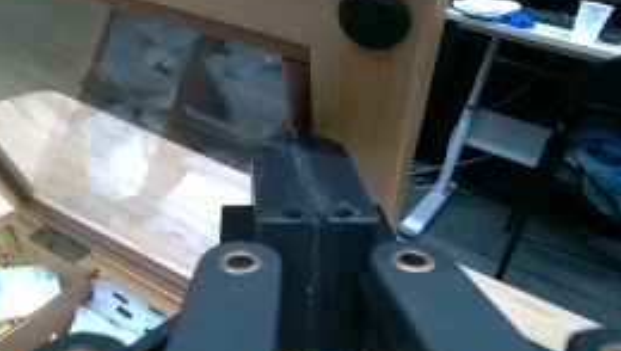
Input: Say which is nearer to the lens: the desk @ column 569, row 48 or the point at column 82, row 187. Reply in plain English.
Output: the point at column 82, row 187
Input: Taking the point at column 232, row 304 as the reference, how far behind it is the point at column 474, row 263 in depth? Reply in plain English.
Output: Approximately 1.70m.
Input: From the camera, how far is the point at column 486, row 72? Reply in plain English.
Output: Somewhere near 1.68m.
